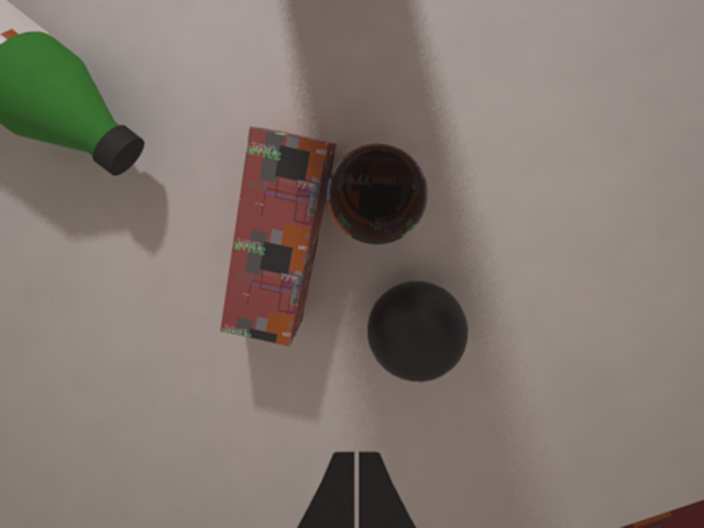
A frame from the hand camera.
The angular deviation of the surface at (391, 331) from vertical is 52°.
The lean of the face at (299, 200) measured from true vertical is 90°.
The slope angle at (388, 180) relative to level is 0°.
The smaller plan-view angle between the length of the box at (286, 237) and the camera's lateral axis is 78°.
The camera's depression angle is 75°.
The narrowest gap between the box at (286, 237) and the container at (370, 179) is 0.7cm.
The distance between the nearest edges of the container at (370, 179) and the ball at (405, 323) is 3.8cm.
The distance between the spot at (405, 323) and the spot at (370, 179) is 10.3cm.
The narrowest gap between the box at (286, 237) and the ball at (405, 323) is 4.7cm.
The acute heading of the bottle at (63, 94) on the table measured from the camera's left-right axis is 38°.
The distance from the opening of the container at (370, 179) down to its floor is 6.8cm.
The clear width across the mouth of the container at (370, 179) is 5.2cm.
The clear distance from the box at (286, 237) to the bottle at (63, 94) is 7.3cm.
